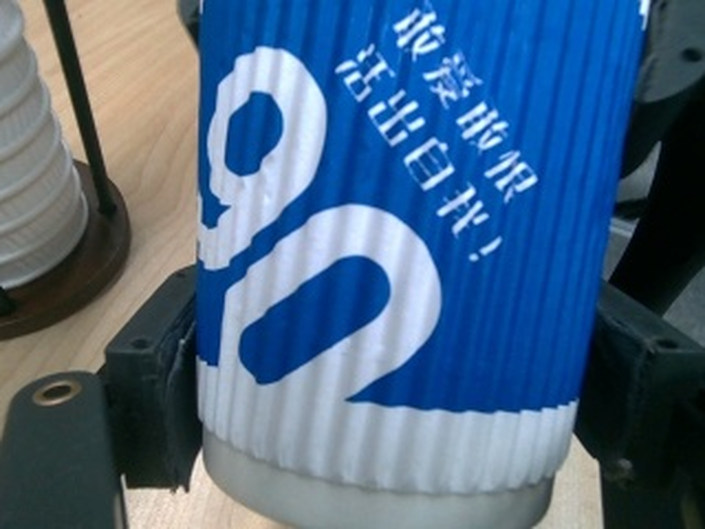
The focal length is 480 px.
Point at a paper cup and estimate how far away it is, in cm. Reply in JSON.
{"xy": [413, 122], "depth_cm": 5.1}
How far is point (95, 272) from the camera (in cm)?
21.1
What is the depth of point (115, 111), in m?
0.297
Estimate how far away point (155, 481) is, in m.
0.069
